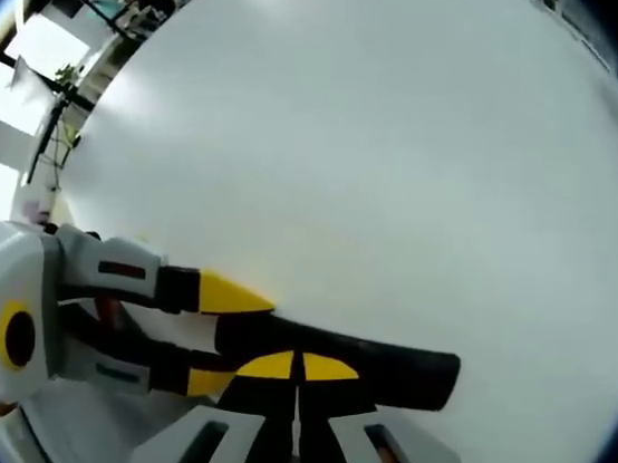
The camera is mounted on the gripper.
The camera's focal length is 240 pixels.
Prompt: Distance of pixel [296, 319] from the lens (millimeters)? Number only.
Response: 139

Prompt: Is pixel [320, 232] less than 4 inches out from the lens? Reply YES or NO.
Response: NO

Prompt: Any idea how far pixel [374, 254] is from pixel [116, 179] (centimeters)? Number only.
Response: 31.3

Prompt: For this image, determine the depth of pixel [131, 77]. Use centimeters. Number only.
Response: 31.7

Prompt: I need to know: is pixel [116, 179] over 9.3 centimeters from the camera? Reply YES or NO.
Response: YES

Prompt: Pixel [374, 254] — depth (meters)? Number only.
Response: 0.136

